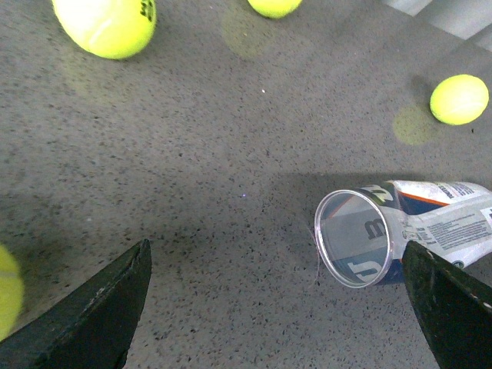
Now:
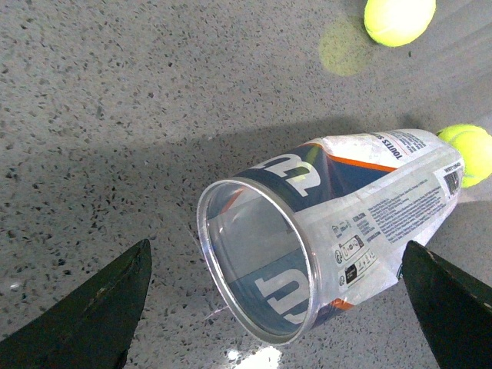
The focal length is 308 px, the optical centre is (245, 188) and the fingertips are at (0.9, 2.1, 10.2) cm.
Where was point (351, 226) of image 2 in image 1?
[414, 233]
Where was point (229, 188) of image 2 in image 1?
[338, 198]
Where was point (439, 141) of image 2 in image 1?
[485, 191]
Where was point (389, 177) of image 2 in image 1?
[443, 209]
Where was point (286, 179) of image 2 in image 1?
[374, 196]
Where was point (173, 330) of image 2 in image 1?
[298, 280]
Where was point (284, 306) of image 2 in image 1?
[367, 279]
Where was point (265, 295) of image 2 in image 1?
[354, 272]
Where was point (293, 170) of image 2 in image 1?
[377, 190]
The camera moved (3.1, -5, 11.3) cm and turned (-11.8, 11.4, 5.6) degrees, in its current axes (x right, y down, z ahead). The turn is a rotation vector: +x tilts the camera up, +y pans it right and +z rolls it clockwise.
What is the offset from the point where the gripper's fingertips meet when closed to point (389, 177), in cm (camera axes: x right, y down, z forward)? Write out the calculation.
In image 1: (443, 209)
Lens distortion: small
With the camera's turn undone = (443, 209) rotated by (11.8, -11.4, -5.6) degrees = (365, 131)
Parallax in y = 131 - 177 = -46 px
Pixels from centre = 131 - 188 = -57 px
Depth = (focal length * move down - pixels from centre * move ahead) / parallax = (308 * (-5) - (-57) * 11.3) / (-46) = (-1540 - (-644.1)) / (-46) = -895.9 / (-46) = 19.5 cm
Right of the camera = (x - centre x) * depth / focal length = (389 - 245) * 19.5 / 308 = 9.1 cm
Down from the camera = (y - centre y) * depth / focal length = (177 - 188) * 19.5 / 308 = -0.7 cm
From the fingertips = (right, down, depth) - fingertips = (9.1, -0.7, 19.5) - (0.9, 2.1, 10.2) = (8.2, -2.8, 9.3) cm
Would the fingertips close on that exact spot? no
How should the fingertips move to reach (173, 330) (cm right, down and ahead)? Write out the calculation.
In image 1: (298, 280)
Lens distortion: small
With the camera's turn undone = (298, 280) rotated by (11.8, -11.4, -5.6) degrees = (241, 211)
Parallax in y = 211 - 330 = -119 px
Pixels from centre = 211 - 188 = 23 px
Depth = (focal length * move down - pixels from centre * move ahead) / parallax = (308 * (-5) - 23 * 11.3) / (-119) = (-1540 - 259.9) / (-119) = -1799.9 / (-119) = 15.1 cm
Right of the camera = (x - centre x) * depth / focal length = (173 - 245) * 15.1 / 308 = -3.5 cm
Down from the camera = (y - centre y) * depth / focal length = (330 - 188) * 15.1 / 308 = 7.0 cm
From the fingertips = (right, down, depth) - fingertips = (-3.5, 7.0, 15.1) - (0.9, 2.1, 10.2) = (-4.4, 4.9, 4.9) cm
Would the fingertips close on that exact spot? no
